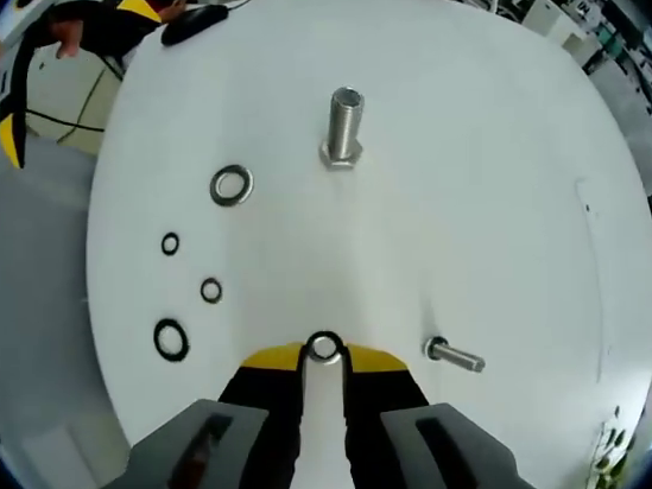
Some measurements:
<question>Of the held washer at (x=323, y=336) and pixel (x=128, y=80), which sits deeper in the scene?</question>
<answer>Pixel (x=128, y=80).</answer>
<question>Compute the depth of pixel (x=379, y=303) in camera coordinates. I need it in inches.</question>
<answer>About 6.5 in.</answer>
<question>Find the depth of pixel (x=364, y=166). I need it in inches.</question>
<answer>About 7.3 in.</answer>
<question>How far apart, point to point, are the held washer at (x=323, y=336) and pixel (x=464, y=154)? I need it in inches.</question>
<answer>About 7.6 in.</answer>
<question>Give me the range from the camera to pixel (x=377, y=283). I need it in inches.</question>
<answer>About 6.6 in.</answer>
<question>Checking: how far is pixel (x=364, y=166) from pixel (x=455, y=267)? I need it in inches.</question>
<answer>About 4.1 in.</answer>
<question>At what distance from the camera does pixel (x=455, y=267) appear? I need it in inches.</question>
<answer>About 6.8 in.</answer>
